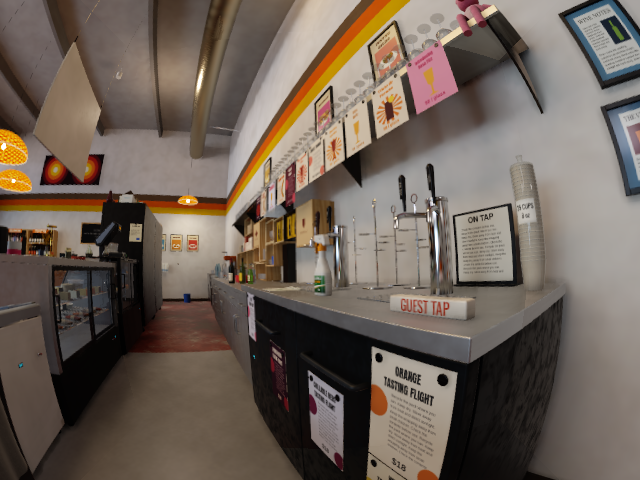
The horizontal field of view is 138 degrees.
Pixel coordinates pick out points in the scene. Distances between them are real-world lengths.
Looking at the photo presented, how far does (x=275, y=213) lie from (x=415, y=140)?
2.466 m

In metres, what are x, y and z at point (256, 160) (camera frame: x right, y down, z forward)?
(-1.191, -1.492, 4.737)

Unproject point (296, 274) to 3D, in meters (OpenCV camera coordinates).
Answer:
(-0.251, 0.368, 2.811)

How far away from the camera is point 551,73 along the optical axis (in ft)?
2.006

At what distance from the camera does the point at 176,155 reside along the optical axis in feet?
25.663

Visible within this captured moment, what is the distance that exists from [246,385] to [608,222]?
260.7 cm

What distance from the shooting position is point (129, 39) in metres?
3.476

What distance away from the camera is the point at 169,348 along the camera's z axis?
2870 mm

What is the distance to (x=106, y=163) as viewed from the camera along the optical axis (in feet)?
21.695

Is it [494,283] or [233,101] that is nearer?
[494,283]

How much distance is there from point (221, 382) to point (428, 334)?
2314 millimetres

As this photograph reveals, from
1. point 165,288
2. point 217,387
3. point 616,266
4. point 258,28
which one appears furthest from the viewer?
point 165,288

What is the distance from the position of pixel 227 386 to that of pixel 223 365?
0.560 meters

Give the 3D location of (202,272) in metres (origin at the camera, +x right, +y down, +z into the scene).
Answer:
(-3.778, 1.045, 7.933)

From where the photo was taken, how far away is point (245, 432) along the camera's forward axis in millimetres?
1317

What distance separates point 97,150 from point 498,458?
34.983 ft

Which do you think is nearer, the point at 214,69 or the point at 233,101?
the point at 214,69

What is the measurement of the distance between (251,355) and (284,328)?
31.36 inches

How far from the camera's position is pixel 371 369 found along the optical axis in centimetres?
50.6

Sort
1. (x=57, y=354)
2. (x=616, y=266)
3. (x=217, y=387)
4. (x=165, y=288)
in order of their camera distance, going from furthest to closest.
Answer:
(x=165, y=288), (x=217, y=387), (x=57, y=354), (x=616, y=266)

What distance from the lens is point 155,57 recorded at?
13.621 ft

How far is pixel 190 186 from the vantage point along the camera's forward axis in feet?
26.225

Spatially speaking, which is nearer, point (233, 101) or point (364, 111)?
point (364, 111)
